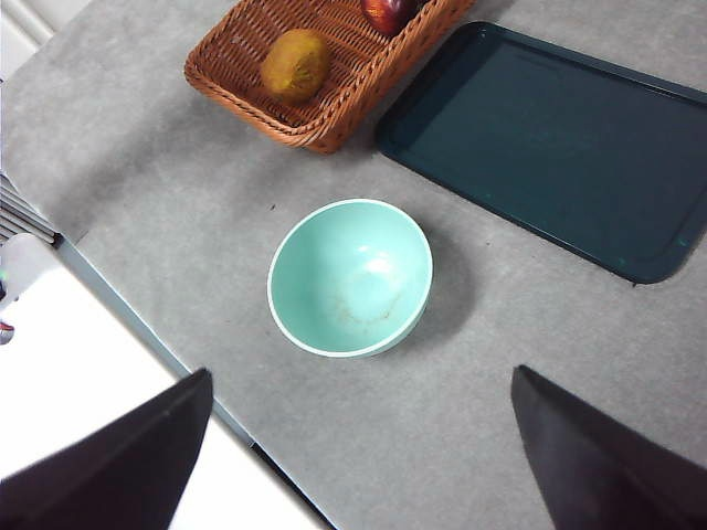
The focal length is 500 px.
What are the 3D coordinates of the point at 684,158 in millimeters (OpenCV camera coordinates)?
(235, -77, 365)

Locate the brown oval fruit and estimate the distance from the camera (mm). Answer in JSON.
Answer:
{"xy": [295, 65], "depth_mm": 448}

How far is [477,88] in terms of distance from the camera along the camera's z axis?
44.3 cm

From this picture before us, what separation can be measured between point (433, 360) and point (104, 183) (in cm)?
39.8

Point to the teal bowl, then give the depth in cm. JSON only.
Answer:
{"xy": [351, 277], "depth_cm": 39.9}

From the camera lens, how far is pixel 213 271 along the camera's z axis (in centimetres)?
44.5

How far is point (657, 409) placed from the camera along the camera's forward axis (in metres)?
0.31

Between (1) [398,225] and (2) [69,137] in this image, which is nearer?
(1) [398,225]

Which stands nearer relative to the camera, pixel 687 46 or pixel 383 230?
pixel 383 230

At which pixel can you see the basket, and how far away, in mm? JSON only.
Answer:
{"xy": [322, 66], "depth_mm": 460}

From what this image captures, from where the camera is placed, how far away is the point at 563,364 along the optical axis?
1.094 ft

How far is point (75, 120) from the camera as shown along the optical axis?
589mm

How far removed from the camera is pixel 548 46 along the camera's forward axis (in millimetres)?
437

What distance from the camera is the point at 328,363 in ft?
1.25

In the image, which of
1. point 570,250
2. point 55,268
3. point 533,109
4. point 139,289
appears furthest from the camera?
point 55,268

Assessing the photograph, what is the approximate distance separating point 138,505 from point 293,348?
0.31 m

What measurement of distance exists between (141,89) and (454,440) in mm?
512

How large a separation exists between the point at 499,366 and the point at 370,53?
328mm

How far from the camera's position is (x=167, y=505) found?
100 mm

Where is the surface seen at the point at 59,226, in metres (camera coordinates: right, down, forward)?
(-0.316, -0.038, 0.522)

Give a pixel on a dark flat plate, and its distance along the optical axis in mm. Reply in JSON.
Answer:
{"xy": [552, 137], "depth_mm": 402}
